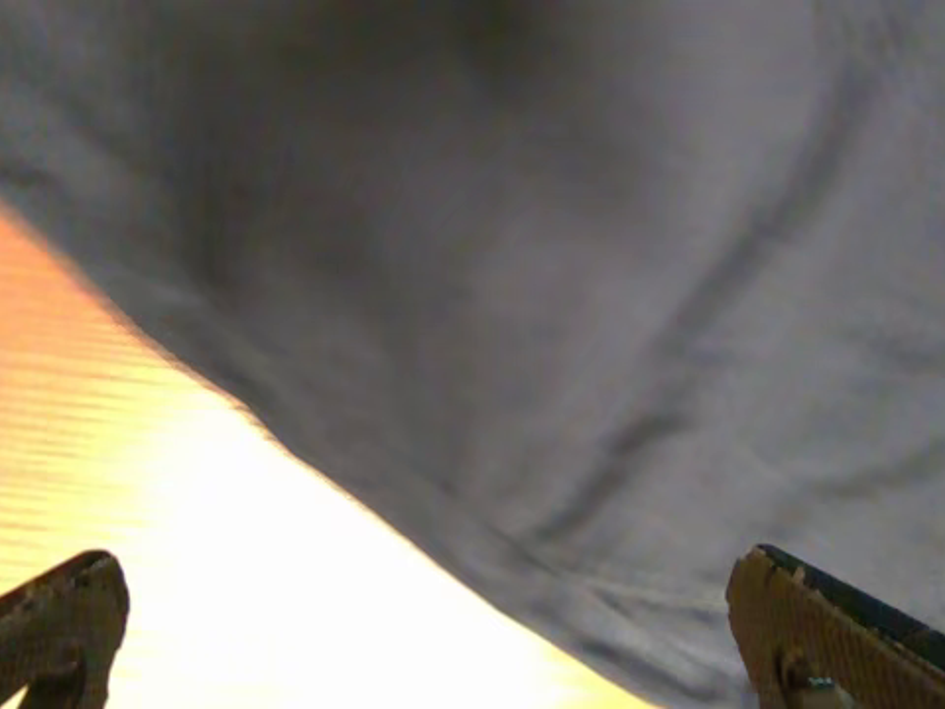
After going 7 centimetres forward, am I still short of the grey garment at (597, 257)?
yes

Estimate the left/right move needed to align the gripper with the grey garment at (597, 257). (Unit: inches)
2.2 inches right

